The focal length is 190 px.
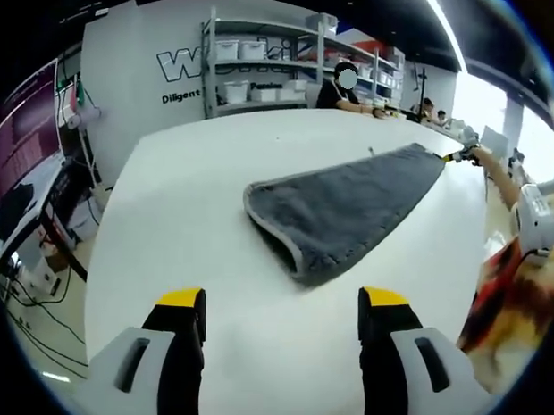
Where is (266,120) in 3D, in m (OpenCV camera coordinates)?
(-0.046, -0.380, 0.771)

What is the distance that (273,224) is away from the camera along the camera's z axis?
0.669ft

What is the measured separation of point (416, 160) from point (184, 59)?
274.2 centimetres

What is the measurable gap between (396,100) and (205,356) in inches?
215.41

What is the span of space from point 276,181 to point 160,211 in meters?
0.194

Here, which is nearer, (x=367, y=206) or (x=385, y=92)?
(x=367, y=206)

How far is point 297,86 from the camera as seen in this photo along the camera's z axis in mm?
2159

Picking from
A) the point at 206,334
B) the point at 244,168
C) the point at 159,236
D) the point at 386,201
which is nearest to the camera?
the point at 206,334

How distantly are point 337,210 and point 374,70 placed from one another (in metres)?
4.021

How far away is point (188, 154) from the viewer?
0.464 meters

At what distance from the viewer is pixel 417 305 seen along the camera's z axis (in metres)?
0.136

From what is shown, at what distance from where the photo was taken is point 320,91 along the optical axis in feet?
4.913

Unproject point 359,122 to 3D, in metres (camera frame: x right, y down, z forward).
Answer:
(0.432, -0.446, 0.856)

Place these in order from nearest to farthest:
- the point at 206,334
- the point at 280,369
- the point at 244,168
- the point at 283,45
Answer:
the point at 280,369 → the point at 206,334 → the point at 244,168 → the point at 283,45

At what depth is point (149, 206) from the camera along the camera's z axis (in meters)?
0.275

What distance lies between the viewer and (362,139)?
57.9 cm

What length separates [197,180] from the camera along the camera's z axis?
34.2 centimetres

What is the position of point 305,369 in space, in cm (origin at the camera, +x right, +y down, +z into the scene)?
(2.1, 12.6, 10.5)

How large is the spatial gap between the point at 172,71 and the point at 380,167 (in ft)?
8.768

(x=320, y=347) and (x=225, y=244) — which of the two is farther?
(x=225, y=244)

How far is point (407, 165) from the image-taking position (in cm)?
38.1

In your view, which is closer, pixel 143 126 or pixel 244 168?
pixel 244 168

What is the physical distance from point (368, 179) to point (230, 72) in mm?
2742
